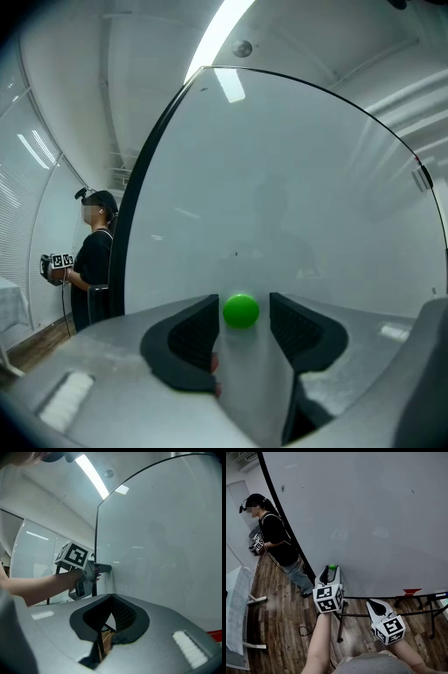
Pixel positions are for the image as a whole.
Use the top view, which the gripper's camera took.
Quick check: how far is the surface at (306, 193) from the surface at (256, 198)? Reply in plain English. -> 5.7 centimeters
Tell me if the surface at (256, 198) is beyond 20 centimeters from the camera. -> No.
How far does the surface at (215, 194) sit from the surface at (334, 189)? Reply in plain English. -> approx 13.9 centimeters
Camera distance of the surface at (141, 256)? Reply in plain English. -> Roughly 12.1 centimeters from the viewpoint.
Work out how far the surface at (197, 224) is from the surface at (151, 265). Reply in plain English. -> ~6.1 centimeters
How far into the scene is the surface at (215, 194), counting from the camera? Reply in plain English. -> About 13.0 centimeters.
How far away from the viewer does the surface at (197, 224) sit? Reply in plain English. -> Around 13.4 centimeters.
